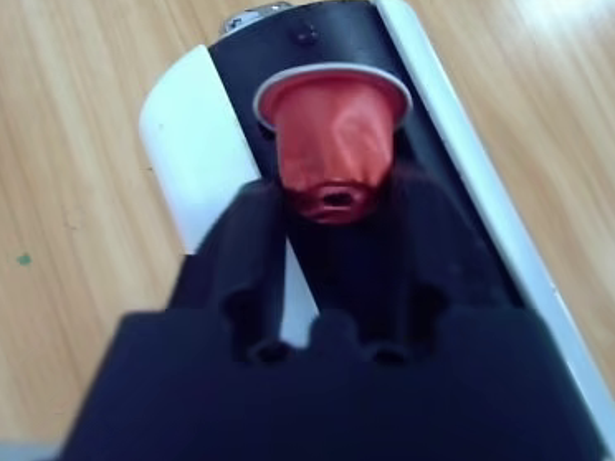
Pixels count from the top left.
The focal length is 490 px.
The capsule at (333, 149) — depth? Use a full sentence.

Looking through the camera, the capsule at (333, 149) is about 10.3 centimetres away.

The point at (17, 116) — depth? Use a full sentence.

Looking through the camera, the point at (17, 116) is about 33.5 centimetres away.

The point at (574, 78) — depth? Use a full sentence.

Looking through the camera, the point at (574, 78) is about 38.4 centimetres away.

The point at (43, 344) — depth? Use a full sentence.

Looking through the camera, the point at (43, 344) is about 31.4 centimetres away.

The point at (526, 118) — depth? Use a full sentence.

Looking through the camera, the point at (526, 118) is about 37.3 centimetres away.

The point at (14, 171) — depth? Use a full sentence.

Looking through the camera, the point at (14, 171) is about 32.9 centimetres away.

